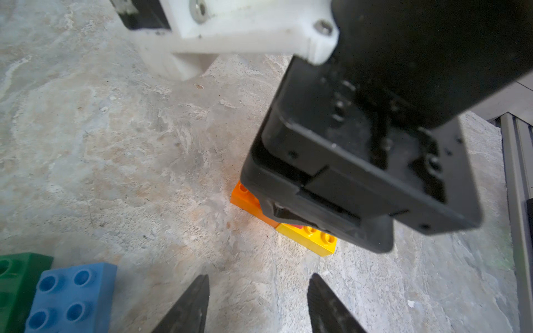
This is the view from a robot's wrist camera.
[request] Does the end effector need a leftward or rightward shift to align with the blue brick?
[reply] Should be left.
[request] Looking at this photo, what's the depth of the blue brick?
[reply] Approximately 4.2 in.
